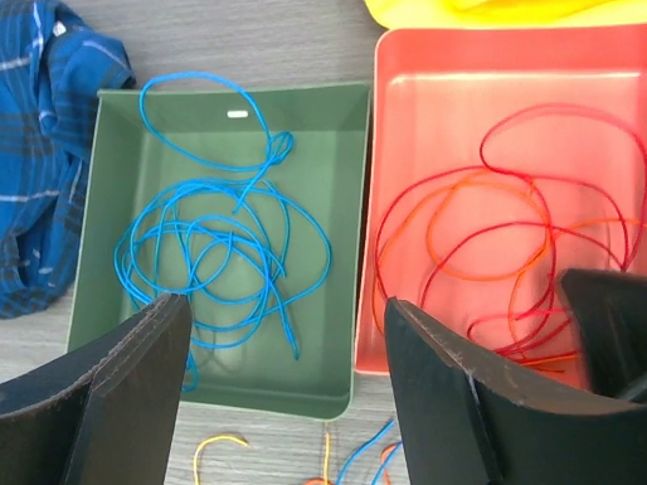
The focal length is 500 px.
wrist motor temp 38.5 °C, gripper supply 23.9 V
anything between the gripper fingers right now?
No, fingers open and empty

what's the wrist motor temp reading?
38.5 °C

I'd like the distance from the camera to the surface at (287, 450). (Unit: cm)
Depth: 32.6 cm.

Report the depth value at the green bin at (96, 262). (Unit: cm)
It's about 32.6 cm away.

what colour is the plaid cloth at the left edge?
The plaid cloth is mostly blue.

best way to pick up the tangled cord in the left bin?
Pinch one loop, lift slowly to avoid snags

